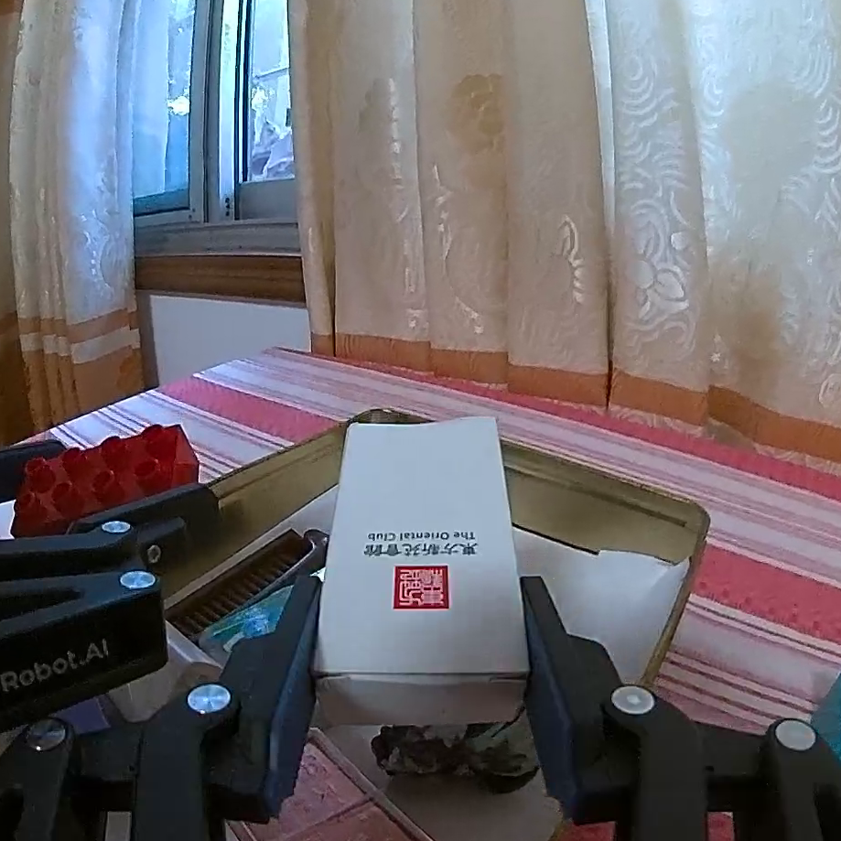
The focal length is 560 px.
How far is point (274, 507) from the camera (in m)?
0.28
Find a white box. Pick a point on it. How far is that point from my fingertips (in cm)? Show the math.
Where the fingertips would meet: at (421, 601), depth ~ 12.9 cm
White box: at (421, 627), depth ~ 10.3 cm
Ahead = object depth - fingertip depth = 10.3 - 12.9 = -2.6 cm
Right of the fingertips ~ 0.0 cm
Down from the fingertips ~ -0.2 cm
Distance = sqrt(ahead**2 + right**2 + down**2) = sqrt((-2.6)**2 + 0.0**2 + (-0.2)**2) = 2.6 cm
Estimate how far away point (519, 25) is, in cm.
35.8
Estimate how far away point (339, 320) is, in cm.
60.5
